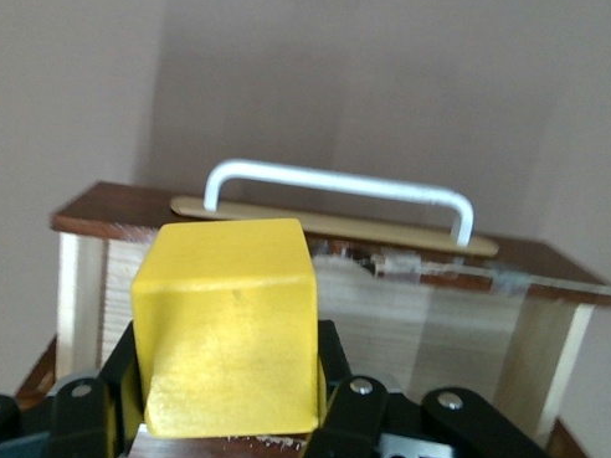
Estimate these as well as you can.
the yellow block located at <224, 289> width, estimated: 4.7 centimeters
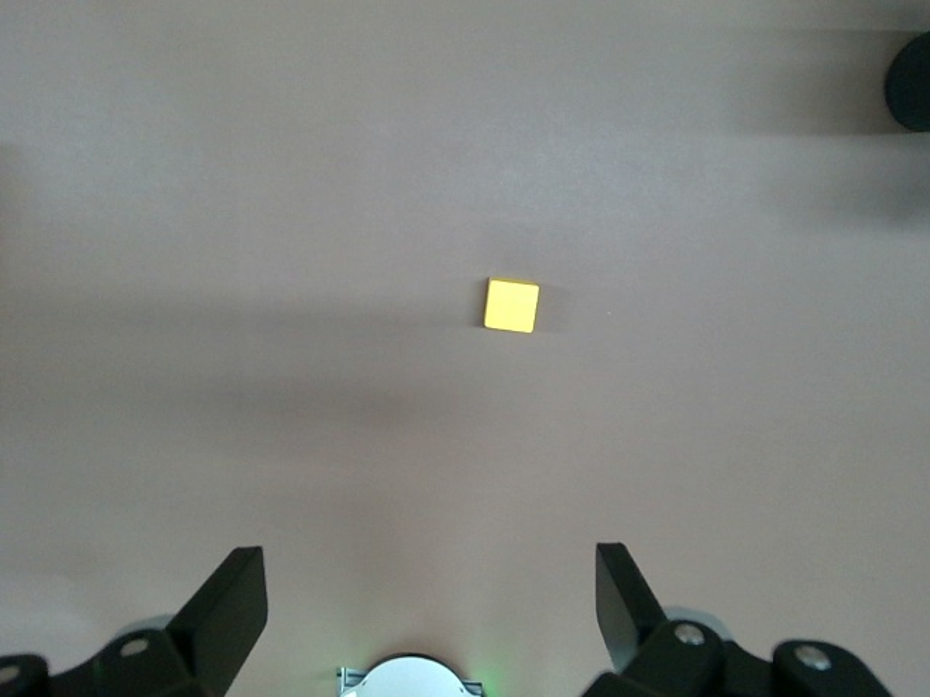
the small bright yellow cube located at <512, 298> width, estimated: 5.0 centimeters
